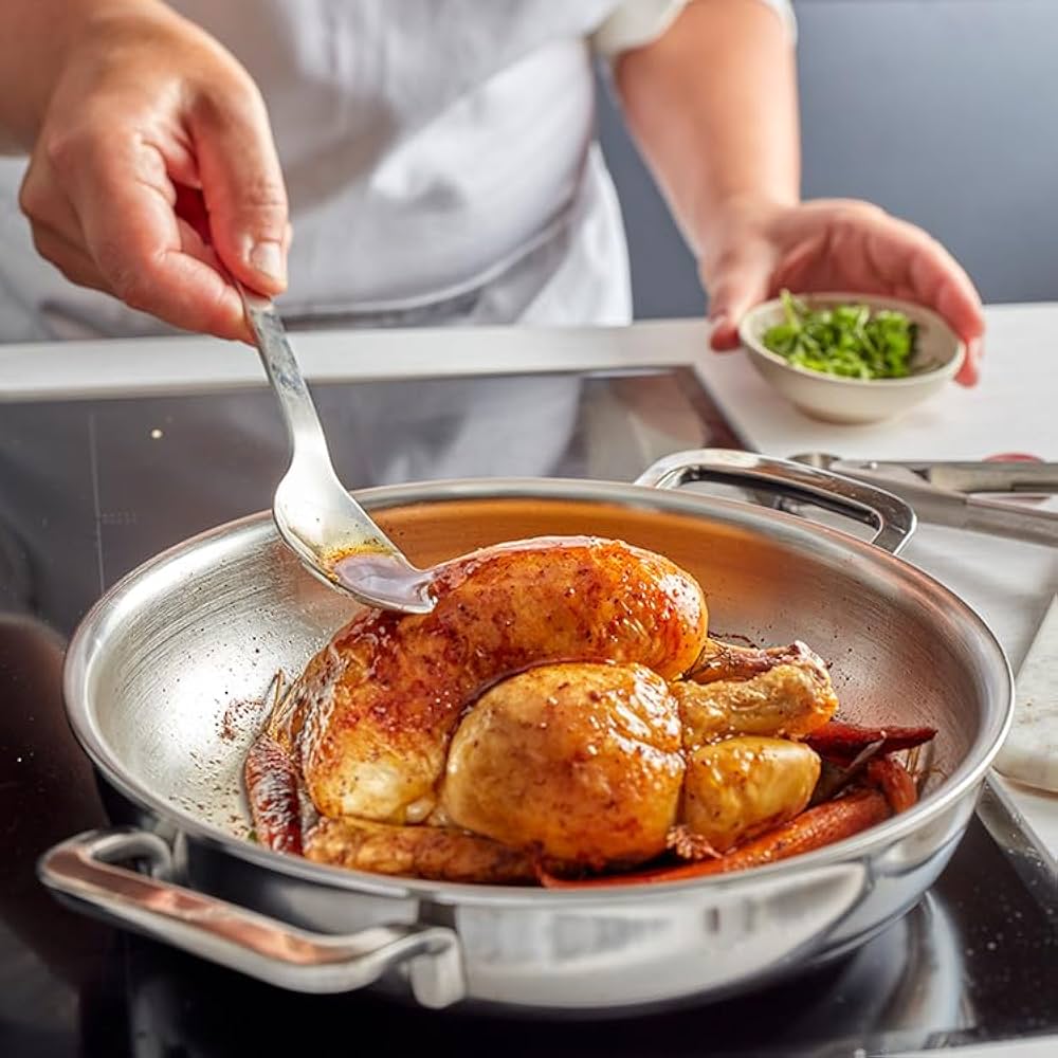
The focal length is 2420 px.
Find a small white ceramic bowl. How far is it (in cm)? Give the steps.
Pixel: (855, 391)
Edges: (749, 358), (959, 366)
Size in pixels = √((959 - 749)² + (366 - 358)²) = 210 px
Actual size ≈ 9.5 cm
Depth = focal length × actual size / size in pixels = 2420 × 9.5 / 210 = 109.5 cm
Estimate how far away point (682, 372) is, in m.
1.187
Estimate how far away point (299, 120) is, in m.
1.255
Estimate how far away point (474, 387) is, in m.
1.160
